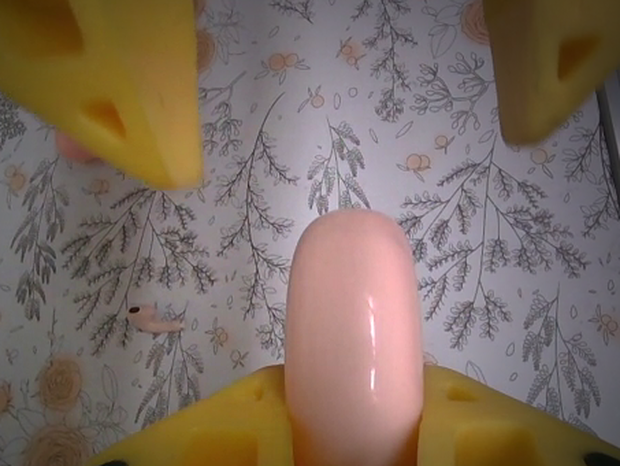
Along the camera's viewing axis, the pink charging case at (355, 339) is 7.1 cm out.
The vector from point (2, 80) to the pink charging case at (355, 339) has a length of 5.7 cm.
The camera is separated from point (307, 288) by 7.7 cm.
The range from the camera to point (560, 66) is 6.7 cm.
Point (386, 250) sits 7.9 cm from the camera.
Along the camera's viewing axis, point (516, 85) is 7.2 cm out.
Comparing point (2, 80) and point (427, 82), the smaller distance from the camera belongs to point (2, 80).
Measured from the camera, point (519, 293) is 27.1 cm away.
